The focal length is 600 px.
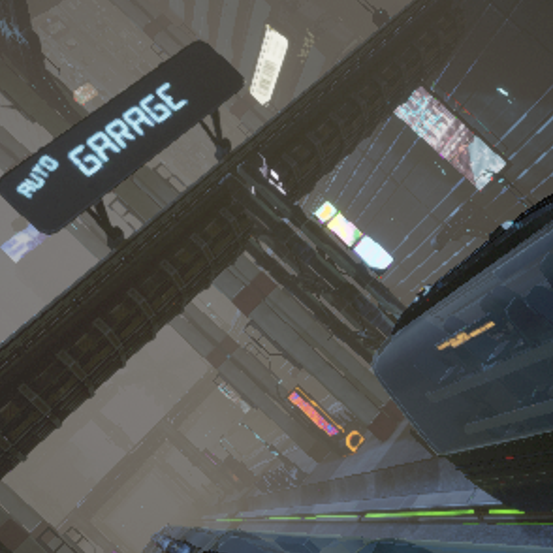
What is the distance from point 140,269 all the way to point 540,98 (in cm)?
1875

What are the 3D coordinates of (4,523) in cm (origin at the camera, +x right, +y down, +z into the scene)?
(-1088, 1003, 2370)

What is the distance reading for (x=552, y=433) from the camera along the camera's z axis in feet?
33.0

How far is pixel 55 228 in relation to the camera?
15819 millimetres

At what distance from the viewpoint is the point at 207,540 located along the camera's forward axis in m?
20.1

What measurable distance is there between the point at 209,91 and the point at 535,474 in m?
13.7

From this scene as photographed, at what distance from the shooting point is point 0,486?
3349 centimetres

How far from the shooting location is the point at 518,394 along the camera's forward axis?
13127 mm

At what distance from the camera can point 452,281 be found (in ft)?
36.2

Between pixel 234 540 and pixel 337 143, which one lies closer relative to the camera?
pixel 234 540

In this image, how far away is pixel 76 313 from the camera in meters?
17.3

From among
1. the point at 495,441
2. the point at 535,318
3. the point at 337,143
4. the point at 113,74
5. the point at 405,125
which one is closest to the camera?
the point at 535,318

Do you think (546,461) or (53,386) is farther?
(53,386)

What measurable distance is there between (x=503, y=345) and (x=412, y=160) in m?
24.1

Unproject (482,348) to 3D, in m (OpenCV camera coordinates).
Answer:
(3.89, 1.41, 11.11)

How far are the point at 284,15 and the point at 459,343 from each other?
46946 millimetres

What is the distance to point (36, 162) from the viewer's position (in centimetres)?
1641

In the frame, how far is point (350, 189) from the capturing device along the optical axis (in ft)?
128

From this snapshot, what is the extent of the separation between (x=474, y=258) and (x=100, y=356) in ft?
37.4

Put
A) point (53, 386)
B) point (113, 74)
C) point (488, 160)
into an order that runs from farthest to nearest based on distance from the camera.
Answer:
point (113, 74)
point (488, 160)
point (53, 386)

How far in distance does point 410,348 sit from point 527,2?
1682 cm

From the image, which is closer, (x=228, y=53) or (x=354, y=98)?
(x=354, y=98)

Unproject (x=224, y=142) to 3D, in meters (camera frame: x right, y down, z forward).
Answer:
(-1.55, -4.03, 19.05)
